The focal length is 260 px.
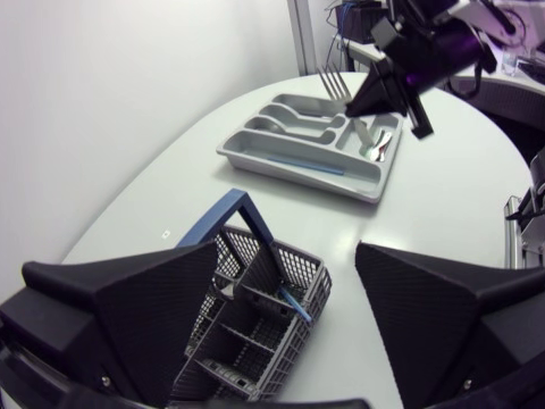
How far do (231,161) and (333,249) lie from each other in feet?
1.01

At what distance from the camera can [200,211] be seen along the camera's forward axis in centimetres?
51.9

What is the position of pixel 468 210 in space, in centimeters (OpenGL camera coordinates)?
(35.8, -1.9, -37.3)

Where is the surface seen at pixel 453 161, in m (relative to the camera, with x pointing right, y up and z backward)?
(0.394, 0.087, -0.456)

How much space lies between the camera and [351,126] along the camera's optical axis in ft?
1.83

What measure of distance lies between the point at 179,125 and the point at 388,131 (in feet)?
2.05

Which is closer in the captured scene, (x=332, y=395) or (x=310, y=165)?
(x=332, y=395)

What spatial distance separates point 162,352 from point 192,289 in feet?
0.09

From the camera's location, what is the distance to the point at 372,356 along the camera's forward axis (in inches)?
10.95

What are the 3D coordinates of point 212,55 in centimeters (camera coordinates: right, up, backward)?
(-21.5, 51.2, -76.8)

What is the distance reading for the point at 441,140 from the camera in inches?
19.91

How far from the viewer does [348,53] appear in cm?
122.4

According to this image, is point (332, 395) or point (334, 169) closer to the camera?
point (332, 395)

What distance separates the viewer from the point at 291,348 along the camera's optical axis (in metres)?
0.24

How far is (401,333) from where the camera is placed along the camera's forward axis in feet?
0.22

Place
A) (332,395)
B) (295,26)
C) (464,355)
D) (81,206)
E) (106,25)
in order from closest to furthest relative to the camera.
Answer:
(464,355)
(332,395)
(106,25)
(81,206)
(295,26)

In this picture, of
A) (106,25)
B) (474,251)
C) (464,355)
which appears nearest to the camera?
(464,355)

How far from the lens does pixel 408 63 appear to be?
20.5cm

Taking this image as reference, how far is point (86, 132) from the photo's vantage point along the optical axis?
1.664ft

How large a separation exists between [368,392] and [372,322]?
0.335ft

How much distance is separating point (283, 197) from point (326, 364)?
1.027 feet

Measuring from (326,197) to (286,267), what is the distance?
7.70 inches

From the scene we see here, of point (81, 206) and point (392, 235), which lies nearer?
point (392, 235)
